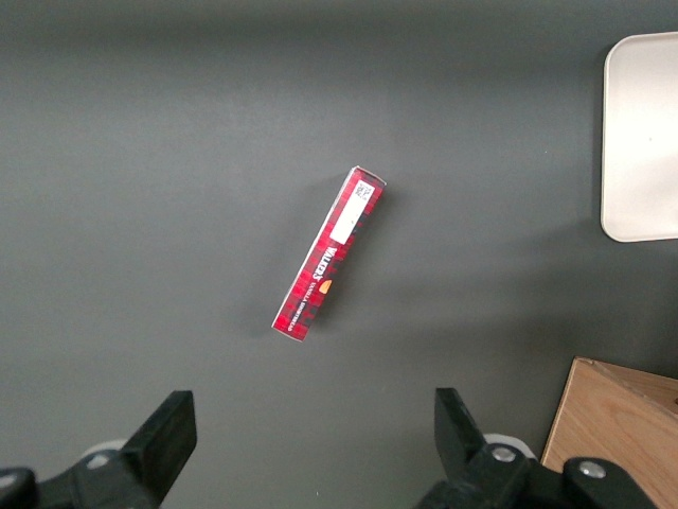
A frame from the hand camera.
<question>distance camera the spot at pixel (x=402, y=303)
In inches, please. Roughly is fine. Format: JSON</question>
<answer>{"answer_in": 22}</answer>
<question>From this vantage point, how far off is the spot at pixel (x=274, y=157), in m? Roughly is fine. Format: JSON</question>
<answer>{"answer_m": 0.54}</answer>
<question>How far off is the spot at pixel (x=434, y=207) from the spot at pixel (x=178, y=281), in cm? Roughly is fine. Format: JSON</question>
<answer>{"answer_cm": 36}</answer>
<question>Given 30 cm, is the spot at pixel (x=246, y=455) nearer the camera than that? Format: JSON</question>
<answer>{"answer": false}</answer>
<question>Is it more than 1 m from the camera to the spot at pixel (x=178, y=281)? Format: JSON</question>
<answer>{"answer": false}</answer>
